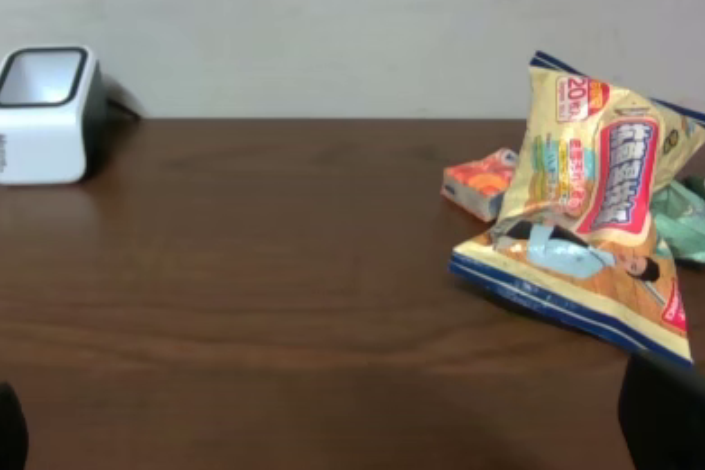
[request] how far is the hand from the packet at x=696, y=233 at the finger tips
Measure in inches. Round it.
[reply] 15 inches
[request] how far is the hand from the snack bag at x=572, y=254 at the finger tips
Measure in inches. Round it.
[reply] 11 inches
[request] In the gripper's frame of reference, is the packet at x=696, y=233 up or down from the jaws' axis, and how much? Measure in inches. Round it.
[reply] down: 4 inches
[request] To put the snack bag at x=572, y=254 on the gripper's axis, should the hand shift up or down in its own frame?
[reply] down
